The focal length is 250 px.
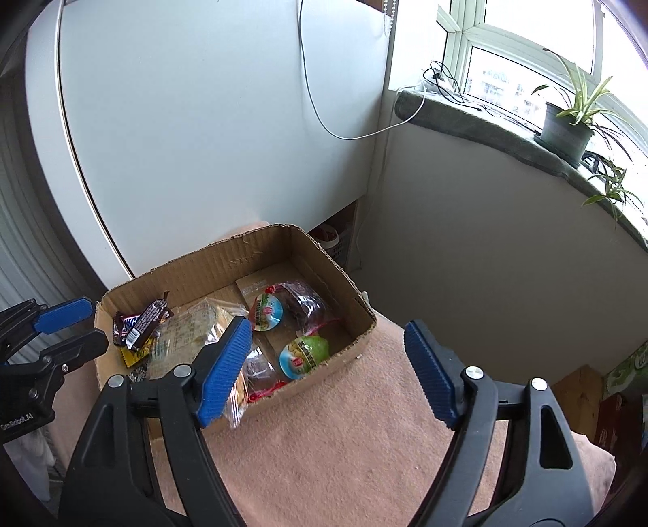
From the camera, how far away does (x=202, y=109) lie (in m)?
0.237

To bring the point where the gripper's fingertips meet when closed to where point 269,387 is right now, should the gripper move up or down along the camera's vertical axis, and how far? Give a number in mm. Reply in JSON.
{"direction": "down", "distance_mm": 81}

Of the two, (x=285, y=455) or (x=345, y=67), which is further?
(x=345, y=67)

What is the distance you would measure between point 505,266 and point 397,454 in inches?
21.67

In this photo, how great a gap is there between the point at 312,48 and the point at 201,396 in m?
0.442

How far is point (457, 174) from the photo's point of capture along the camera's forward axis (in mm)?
505

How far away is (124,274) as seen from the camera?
24.6 centimetres

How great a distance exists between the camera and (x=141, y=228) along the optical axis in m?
0.249

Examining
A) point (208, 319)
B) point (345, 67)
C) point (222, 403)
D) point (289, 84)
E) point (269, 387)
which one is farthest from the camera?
point (345, 67)

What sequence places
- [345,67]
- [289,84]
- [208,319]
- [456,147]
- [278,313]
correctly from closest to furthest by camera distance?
1. [208,319]
2. [278,313]
3. [289,84]
4. [345,67]
5. [456,147]

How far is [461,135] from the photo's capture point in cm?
44.8

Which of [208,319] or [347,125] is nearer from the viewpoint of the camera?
[208,319]

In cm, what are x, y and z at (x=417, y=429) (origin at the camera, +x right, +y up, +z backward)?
(8.8, -16.6, -18.4)

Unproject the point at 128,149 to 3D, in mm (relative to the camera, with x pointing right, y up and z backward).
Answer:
(-214, 116, -188)

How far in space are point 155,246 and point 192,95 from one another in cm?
20.0

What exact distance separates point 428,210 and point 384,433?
55.4cm

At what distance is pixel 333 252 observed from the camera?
2.617 feet

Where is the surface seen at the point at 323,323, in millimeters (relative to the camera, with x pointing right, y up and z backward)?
(-2, -64, -233)

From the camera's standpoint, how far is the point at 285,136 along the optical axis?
0.372 metres

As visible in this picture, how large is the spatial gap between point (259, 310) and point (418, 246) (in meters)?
0.562

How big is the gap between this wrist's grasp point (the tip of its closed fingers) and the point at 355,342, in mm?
70

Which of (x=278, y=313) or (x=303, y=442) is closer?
(x=303, y=442)

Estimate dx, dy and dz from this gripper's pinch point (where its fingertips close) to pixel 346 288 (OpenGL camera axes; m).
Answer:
(0.018, 0.006, -0.106)

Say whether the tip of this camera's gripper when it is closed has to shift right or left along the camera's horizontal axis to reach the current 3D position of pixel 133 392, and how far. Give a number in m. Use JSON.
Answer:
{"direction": "left", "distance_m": 0.068}

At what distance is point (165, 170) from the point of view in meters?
0.243

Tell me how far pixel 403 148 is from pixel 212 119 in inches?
18.47

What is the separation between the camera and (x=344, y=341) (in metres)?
0.248
